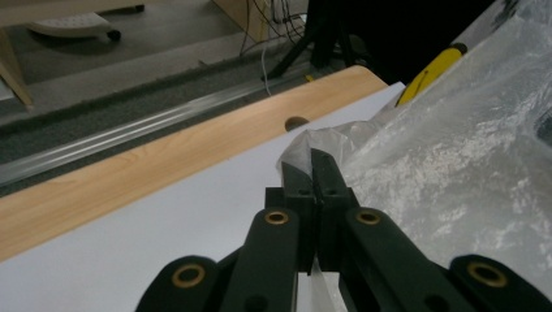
The camera sees the wooden strip at pixel x=130, y=169 at a depth of 15 inches.
The picture puts point x=134, y=254 at a depth of 12 inches.
Point x=90, y=203 lies at a distance from point x=367, y=212 of about 15 inches.
The segment joining point x=158, y=118 and the wooden strip at pixel x=130, y=169 has a length of 35 inches.
From the camera's viewpoint, the farther of point x=367, y=212 and point x=254, y=72 is point x=254, y=72.
The distance from the camera to point x=90, y=203 is 14 inches.
Point x=102, y=79 appears at a camera distance of 51 inches.
